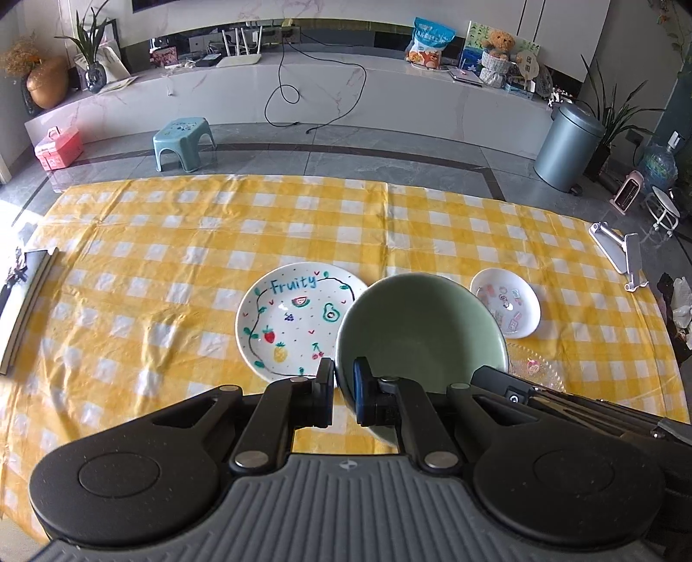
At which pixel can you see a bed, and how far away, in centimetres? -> not in frame
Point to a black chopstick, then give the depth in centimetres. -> no black chopstick visible
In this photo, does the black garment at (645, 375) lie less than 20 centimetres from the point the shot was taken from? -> not in frame
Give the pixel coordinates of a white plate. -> (294, 320)
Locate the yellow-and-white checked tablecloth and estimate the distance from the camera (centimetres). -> (173, 242), 38.7 centimetres
